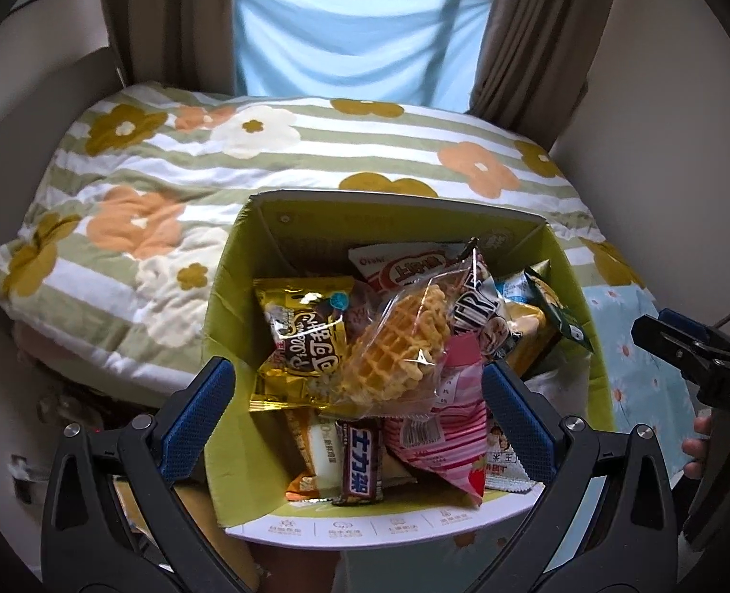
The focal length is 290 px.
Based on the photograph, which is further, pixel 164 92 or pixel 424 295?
pixel 164 92

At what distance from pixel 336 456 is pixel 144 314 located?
1.687ft

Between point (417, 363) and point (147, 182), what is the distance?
33.52 inches

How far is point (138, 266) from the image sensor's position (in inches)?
20.09

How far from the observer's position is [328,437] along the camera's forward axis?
221 mm

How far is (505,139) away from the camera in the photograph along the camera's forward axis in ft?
3.562

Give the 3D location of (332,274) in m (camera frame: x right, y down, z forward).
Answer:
(-0.039, -0.026, 0.346)

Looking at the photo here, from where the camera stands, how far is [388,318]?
0.216 metres

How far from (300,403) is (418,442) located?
0.321 ft

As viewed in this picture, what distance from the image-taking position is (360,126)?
91.9 cm

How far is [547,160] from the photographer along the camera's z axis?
1060 millimetres

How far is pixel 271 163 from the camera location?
77.5 cm

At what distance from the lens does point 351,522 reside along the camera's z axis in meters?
0.160

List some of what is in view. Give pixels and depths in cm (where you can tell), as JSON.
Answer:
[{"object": "striped floral quilt", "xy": [169, 176], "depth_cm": 65.8}, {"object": "dark green cracker pack", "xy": [558, 310], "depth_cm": 22.8}, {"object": "clear waffle pack", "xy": [398, 348]}, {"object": "yellow-green cardboard box", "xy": [231, 291], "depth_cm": 21.9}, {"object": "brown chocolate bar", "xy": [360, 462], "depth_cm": 20.2}, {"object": "gold pack", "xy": [303, 348], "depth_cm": 22.2}]

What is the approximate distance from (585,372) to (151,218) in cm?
87.5

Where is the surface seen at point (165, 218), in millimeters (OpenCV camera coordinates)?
(-509, -191, 602)

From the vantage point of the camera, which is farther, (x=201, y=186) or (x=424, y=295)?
(x=201, y=186)

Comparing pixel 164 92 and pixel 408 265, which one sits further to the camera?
pixel 164 92
